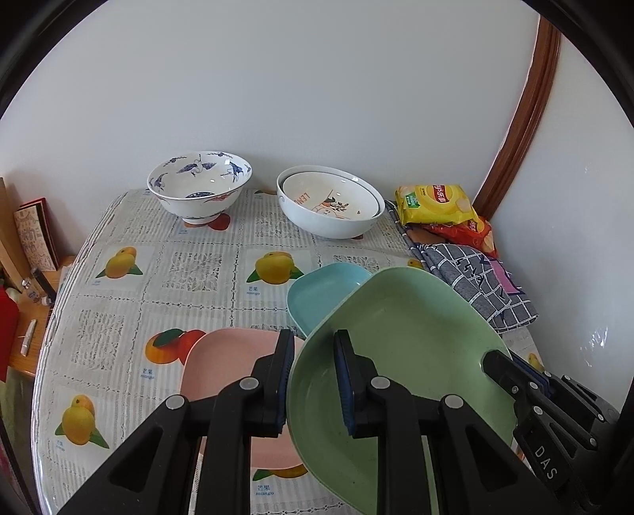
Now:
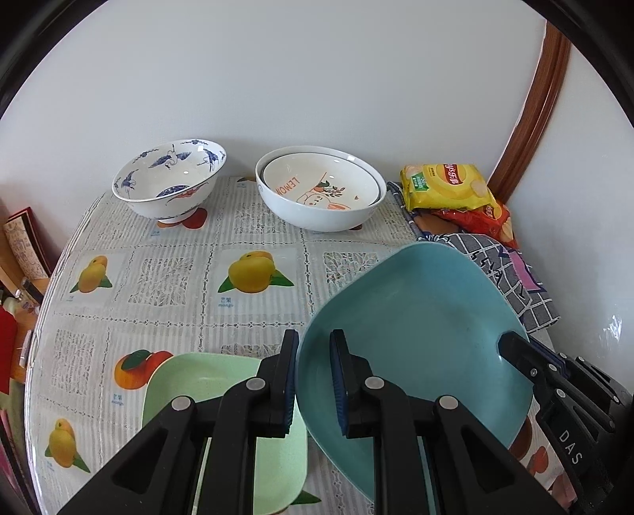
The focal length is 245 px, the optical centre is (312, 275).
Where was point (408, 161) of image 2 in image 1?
[403, 181]
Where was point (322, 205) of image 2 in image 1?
[331, 216]
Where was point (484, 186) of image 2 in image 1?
[467, 204]
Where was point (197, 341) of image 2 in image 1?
[228, 321]
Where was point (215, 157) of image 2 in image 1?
[239, 170]
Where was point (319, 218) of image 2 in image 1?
[329, 227]
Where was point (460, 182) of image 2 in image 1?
[447, 201]
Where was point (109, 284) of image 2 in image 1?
[139, 272]
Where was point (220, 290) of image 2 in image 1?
[248, 280]
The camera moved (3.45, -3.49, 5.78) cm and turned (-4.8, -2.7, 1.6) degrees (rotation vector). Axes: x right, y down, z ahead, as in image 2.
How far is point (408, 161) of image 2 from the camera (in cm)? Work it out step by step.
In image 1: (403, 181)
Lens distortion: too large to triangulate
Depth ≈ 46.6 cm
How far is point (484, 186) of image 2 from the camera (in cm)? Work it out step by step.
In image 1: (467, 204)
Lens distortion: too large to triangulate
Depth ≈ 34.8 cm
